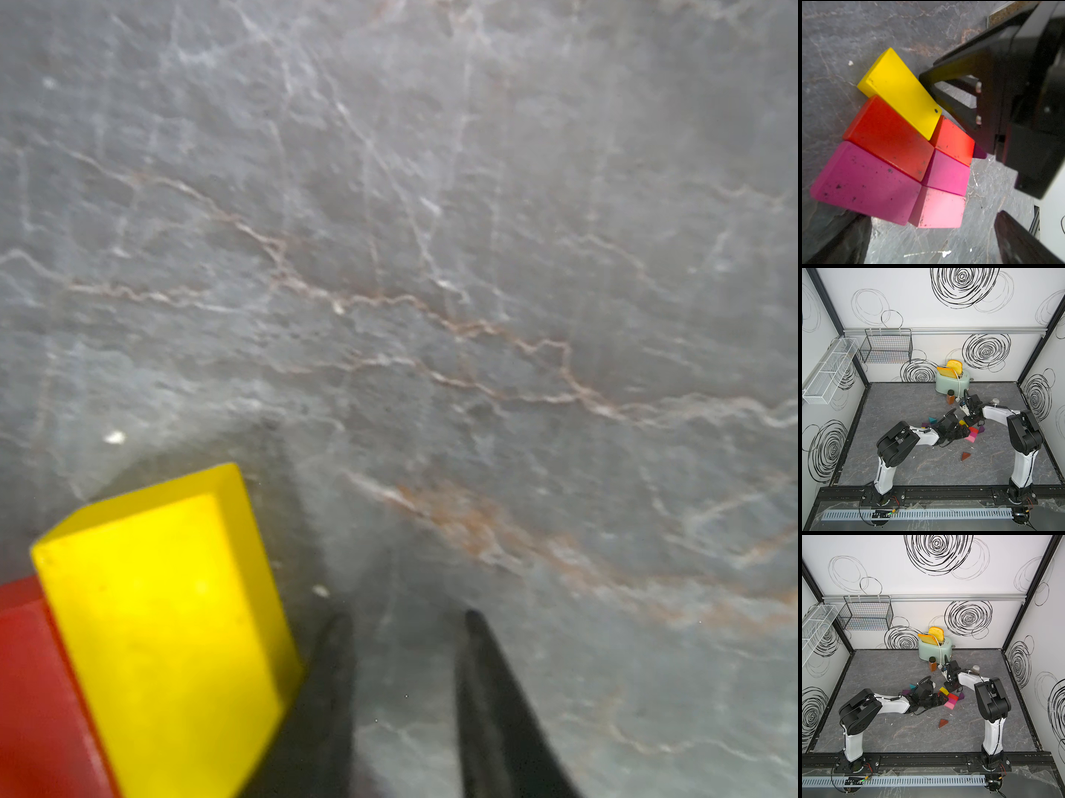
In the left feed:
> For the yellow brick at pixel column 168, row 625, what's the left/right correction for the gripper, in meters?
Roughly 0.039m to the left for the yellow brick at pixel column 168, row 625.
